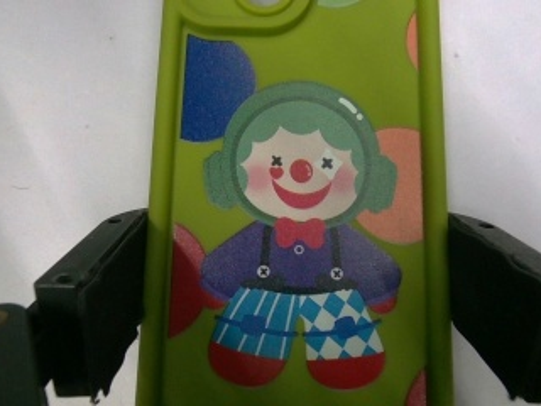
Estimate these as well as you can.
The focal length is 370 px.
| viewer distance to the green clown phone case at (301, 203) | 8.3 cm |
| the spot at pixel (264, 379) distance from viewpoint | 7.7 cm |
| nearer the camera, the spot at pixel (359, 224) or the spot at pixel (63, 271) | the spot at pixel (63, 271) |
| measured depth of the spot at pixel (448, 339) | 7.9 cm |
